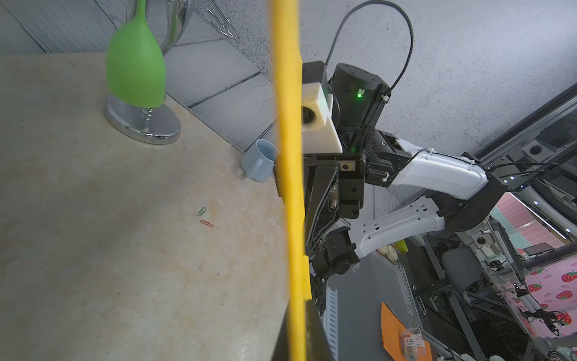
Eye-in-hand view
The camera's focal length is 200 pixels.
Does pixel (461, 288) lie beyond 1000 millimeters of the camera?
Yes
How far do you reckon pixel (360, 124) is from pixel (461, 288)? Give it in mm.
1904 millimeters
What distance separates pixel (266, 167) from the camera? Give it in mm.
600 millimeters
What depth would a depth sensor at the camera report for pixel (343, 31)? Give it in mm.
539 millimeters
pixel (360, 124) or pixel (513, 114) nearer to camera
Pixel (360, 124)
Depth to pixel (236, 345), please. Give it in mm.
340 millimeters
